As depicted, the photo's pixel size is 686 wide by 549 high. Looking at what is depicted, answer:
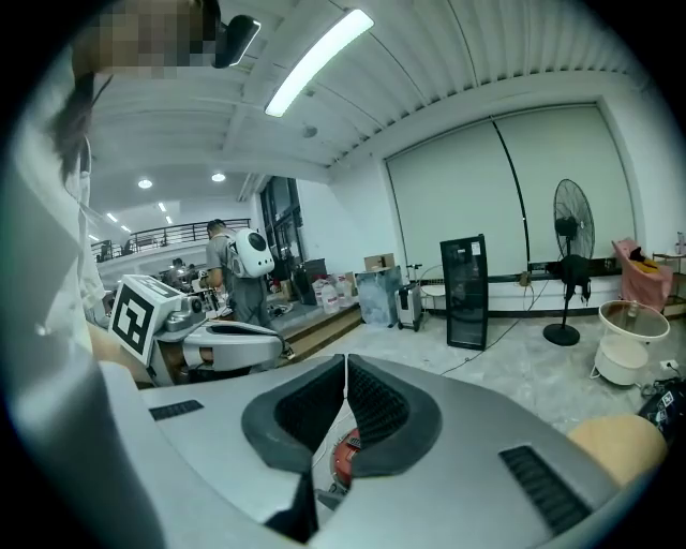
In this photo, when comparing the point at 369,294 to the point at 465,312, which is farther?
the point at 369,294

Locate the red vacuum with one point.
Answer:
[346, 456]

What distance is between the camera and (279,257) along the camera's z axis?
6.00 meters

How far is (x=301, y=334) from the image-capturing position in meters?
2.15

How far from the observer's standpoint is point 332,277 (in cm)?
311.4

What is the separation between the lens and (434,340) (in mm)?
1638

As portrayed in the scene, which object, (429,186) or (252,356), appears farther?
(429,186)

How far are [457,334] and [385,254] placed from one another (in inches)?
63.06

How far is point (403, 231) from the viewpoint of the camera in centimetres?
257.3

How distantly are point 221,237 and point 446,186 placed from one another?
280.3cm

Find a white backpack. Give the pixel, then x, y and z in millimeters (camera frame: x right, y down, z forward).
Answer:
(241, 268), at (-805, -54, 1118)

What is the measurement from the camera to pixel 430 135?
1.80 m

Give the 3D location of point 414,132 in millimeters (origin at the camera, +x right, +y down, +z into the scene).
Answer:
(1017, -2139, 1830)

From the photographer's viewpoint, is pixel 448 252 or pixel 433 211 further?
pixel 433 211

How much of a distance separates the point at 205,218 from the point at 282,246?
4095mm

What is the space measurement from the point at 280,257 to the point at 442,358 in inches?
236.16

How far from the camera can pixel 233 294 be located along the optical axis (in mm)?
1228

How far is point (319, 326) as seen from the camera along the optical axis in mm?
2380

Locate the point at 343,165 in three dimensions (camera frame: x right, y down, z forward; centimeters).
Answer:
(-4.8, -210.6, 273.9)
